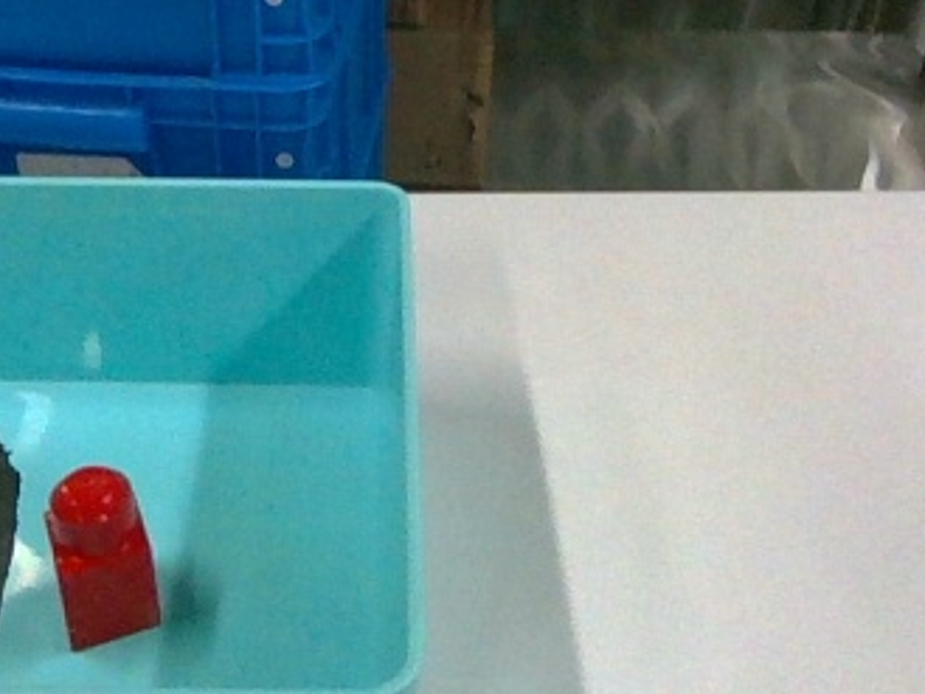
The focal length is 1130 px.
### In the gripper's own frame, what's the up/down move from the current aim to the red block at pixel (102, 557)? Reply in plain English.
209 mm down.

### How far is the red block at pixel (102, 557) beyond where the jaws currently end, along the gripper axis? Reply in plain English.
Approx. 177 mm.

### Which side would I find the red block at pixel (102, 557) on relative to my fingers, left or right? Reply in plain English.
I'm going with left.

